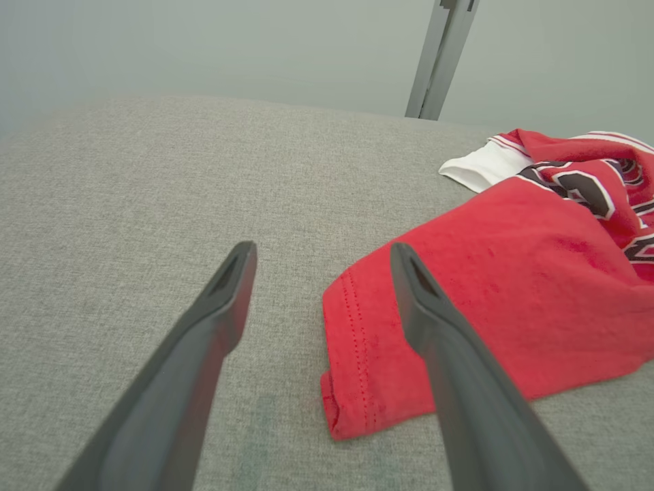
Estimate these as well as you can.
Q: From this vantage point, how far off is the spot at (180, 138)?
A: 11.9 inches
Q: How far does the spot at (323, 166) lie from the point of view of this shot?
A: 11.3 inches
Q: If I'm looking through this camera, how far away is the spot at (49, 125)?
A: 12.5 inches
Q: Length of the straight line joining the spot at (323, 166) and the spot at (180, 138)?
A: 5.5 inches
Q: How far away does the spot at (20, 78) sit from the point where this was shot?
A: 23.9 inches
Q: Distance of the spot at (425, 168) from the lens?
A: 12.0 inches
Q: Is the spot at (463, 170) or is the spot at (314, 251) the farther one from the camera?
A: The spot at (463, 170)
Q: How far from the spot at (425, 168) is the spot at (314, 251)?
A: 6.0 inches
